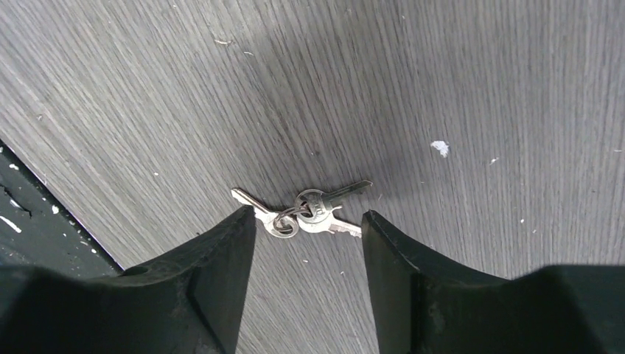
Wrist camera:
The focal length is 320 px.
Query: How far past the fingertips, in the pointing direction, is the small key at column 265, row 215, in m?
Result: 0.009 m more.
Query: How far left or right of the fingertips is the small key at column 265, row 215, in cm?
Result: 2.3 cm to the left, approximately.
